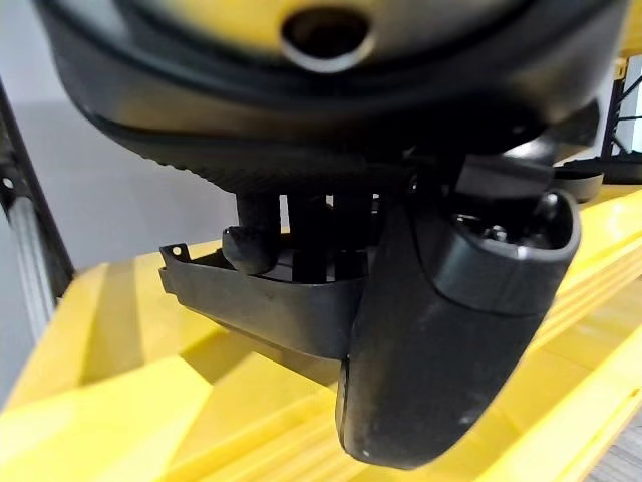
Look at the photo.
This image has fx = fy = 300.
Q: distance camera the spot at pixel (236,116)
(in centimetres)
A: Its depth is about 5.8 centimetres.
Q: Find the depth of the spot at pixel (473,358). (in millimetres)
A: The camera is 65 millimetres from the spot at pixel (473,358).
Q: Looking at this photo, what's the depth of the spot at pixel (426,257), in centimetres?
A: That's 6.2 centimetres.
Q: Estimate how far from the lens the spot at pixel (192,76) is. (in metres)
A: It's roughly 0.051 metres from the lens.
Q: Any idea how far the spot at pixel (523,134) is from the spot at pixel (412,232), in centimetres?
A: It's about 2.7 centimetres.
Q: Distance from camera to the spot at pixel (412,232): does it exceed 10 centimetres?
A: no
